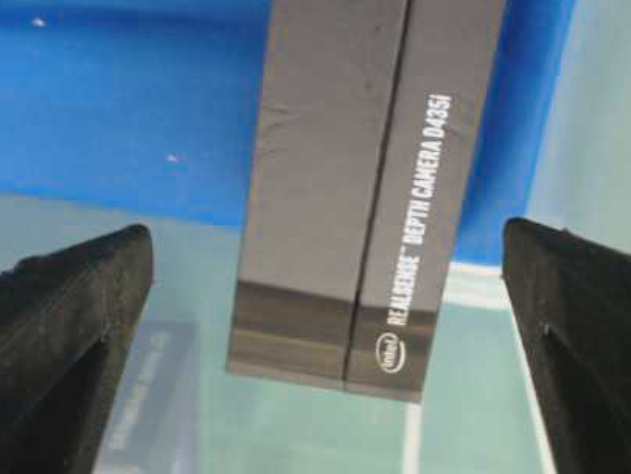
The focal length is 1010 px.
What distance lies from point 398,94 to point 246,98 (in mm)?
101

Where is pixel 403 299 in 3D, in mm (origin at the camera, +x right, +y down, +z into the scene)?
(22, 16, 254)

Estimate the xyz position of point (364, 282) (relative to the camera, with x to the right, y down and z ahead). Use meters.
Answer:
(0.012, 0.011, 0.253)

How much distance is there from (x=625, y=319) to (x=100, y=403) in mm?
72

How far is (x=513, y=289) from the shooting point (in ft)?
0.525

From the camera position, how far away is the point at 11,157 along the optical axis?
342mm

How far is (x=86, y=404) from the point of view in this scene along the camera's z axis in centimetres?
13.5

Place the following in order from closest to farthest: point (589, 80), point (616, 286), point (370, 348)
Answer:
point (616, 286) → point (370, 348) → point (589, 80)

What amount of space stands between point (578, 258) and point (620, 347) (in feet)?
0.059

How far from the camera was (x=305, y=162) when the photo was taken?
0.242 metres

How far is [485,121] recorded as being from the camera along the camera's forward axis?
0.322m

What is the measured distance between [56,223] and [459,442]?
164mm

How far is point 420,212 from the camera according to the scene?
244mm

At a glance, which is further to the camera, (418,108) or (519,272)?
(418,108)

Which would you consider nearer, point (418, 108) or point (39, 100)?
point (418, 108)

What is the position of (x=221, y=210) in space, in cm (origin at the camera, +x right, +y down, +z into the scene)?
(-3.2, -0.9, 34.1)

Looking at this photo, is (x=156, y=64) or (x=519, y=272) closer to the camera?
(x=519, y=272)

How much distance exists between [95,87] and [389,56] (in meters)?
0.133

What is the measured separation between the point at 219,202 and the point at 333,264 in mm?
97

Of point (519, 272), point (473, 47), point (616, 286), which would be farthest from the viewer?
point (473, 47)

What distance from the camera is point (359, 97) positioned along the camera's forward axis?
23.4 cm

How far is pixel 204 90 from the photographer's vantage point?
325 millimetres

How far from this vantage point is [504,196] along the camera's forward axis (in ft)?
1.088
